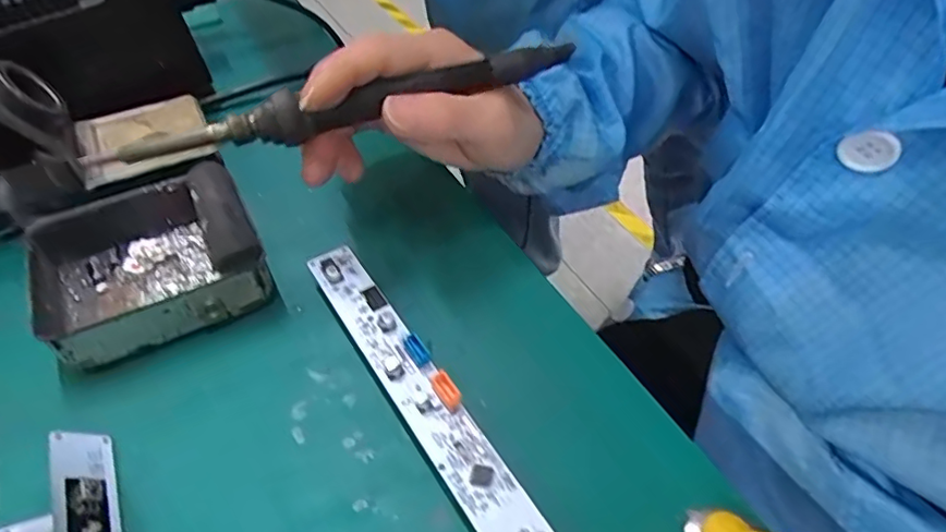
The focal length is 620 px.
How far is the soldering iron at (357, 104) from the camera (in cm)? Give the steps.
Edges: (120, 147), (539, 72)
Real size across the view ≈ 18.3 cm
Size in pixels = sqrt((539 - 120)^2 + (147 - 72)^2) = 426 px
Depth = focal length * real size / size in pixels = 620 * 18.3 / 426 = 26.6 cm
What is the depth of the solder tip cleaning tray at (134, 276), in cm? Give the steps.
Edges: (30, 309), (256, 229)
Real size across the view ≈ 11.0 cm
Size in pixels = sqrt((256 - 30)^2 + (309 - 229)^2) = 240 px
Depth = focal length * real size / size in pixels = 620 * 11.0 / 240 = 28.4 cm
